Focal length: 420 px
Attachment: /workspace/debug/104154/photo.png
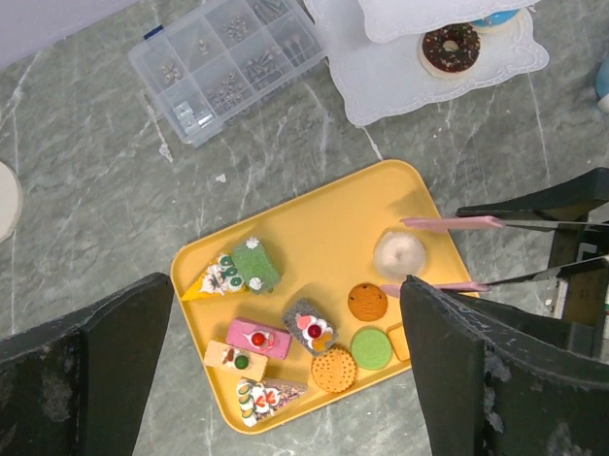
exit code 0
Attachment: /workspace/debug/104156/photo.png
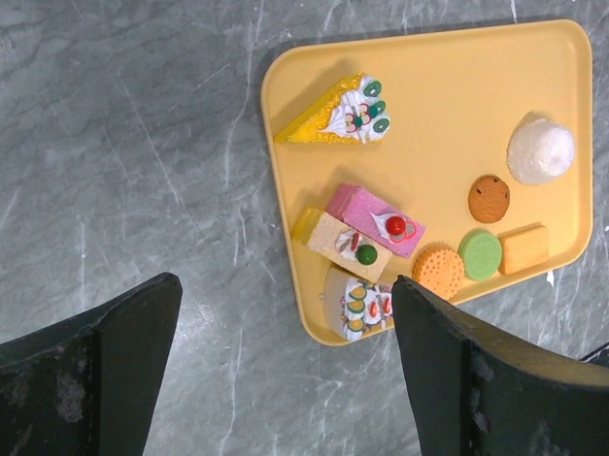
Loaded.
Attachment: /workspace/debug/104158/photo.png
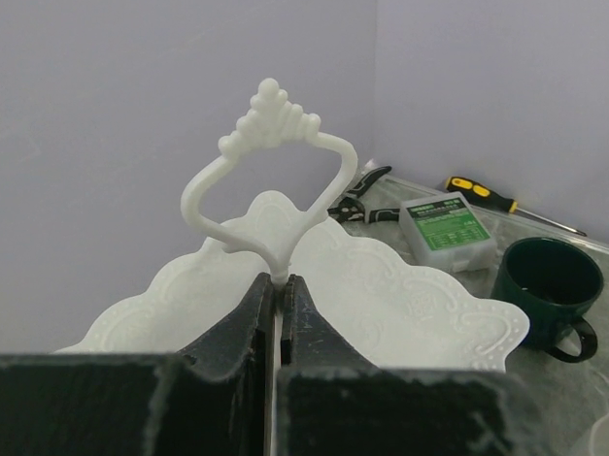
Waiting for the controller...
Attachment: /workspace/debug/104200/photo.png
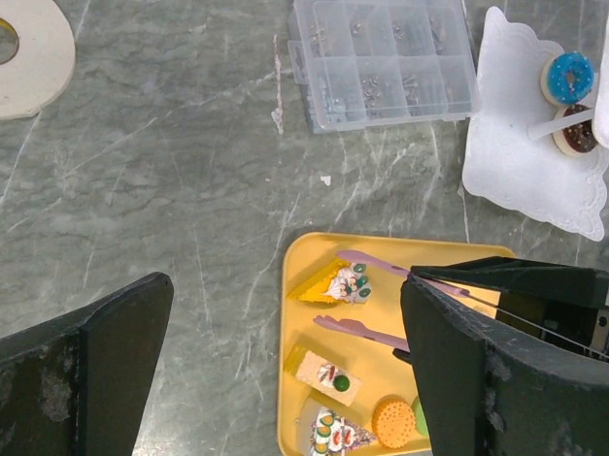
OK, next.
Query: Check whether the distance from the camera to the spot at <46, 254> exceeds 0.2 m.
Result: yep
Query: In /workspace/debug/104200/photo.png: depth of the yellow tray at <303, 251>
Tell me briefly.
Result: The depth is 0.416 m.
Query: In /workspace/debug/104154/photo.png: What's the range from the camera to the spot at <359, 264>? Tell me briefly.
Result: Looks like 0.479 m.
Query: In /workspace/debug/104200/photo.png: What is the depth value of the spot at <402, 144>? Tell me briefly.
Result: The camera is 0.478 m from the spot at <402, 144>.
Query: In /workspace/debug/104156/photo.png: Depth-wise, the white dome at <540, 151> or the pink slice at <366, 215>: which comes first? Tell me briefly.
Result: The pink slice.
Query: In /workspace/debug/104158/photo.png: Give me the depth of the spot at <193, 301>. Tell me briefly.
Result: Somewhere near 0.170 m.
